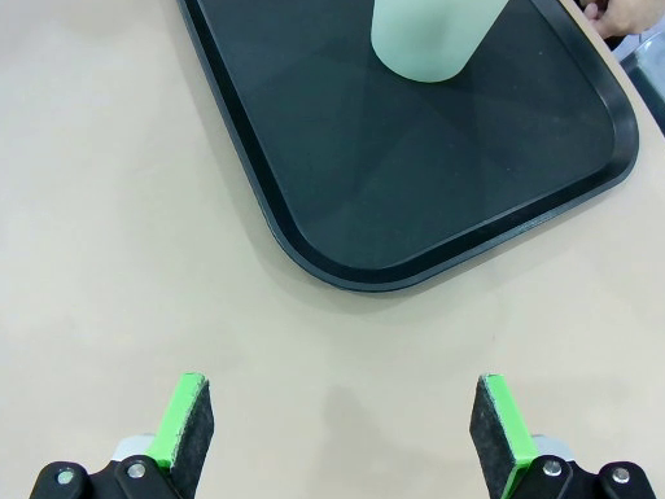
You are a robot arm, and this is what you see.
Checking: how far is the tumbler at pixel column 446, row 9 from the spot at column 166, row 333, in cm?
=> Roughly 22.5 centimetres.
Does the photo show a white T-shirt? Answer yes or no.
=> No.
Say the depth of the spot at column 398, row 320. [cm]
=> Roughly 25.2 centimetres.
